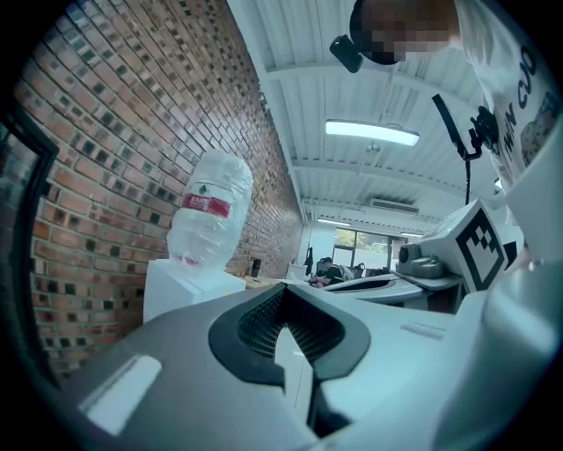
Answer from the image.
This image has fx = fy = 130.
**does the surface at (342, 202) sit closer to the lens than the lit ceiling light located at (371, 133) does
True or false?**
false

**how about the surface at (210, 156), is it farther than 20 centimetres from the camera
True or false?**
true

